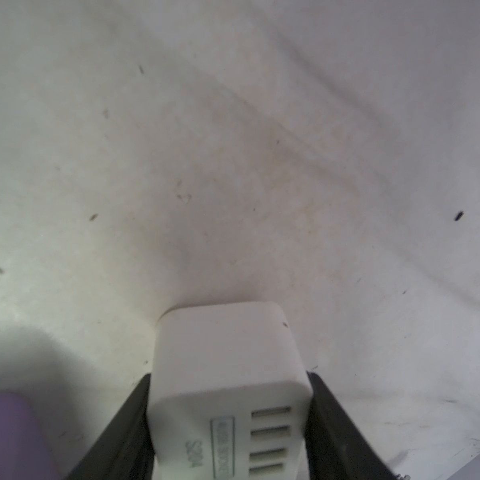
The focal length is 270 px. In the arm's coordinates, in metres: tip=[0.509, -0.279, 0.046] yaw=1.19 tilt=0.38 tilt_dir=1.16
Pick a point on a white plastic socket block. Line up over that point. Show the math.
White plastic socket block: pixel (224, 349)
Going straight down, the gripper lands at: (233, 388)
Gap right in the image ≈ -0.003 m
Gap up in the image ≈ 0.021 m
Image right, in the arm's axes = (cos(yaw), sin(yaw)) = (cos(1.19), sin(1.19)) = (0.372, 0.928)
Image up, in the arm's axes = (-sin(yaw), cos(yaw)) = (-0.928, 0.372)
Move = gap right × image right + gap up × image up = -0.003 × (0.372, 0.928) + 0.021 × (-0.928, 0.372) = (-0.021, 0.005) m
New position = tip + move = (0.509, -0.279) + (-0.021, 0.005) = (0.488, -0.274) m
Distance to move = √((-0.021)² + 0.005²) = 0.022 m
Lined up to begin with (within 0.02 m)? 0.022 ≥ 0.02, so no
